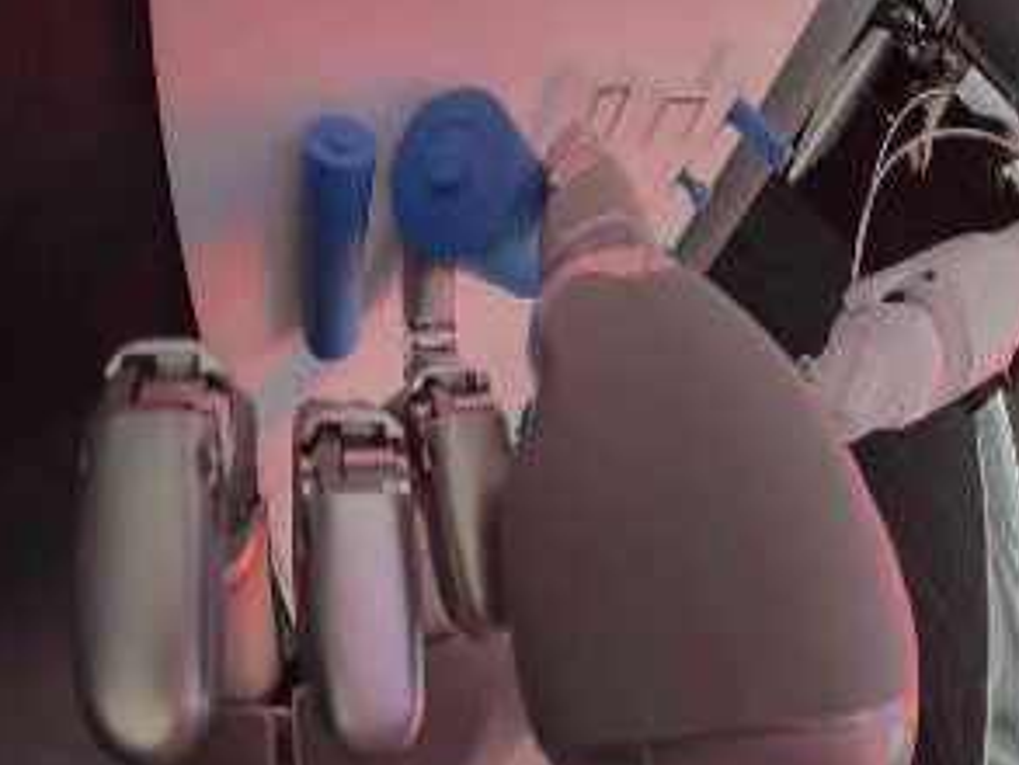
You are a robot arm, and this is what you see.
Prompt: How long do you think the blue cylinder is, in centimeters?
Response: 4.7 cm end to end.

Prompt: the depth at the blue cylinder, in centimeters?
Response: It's about 8.7 cm away.

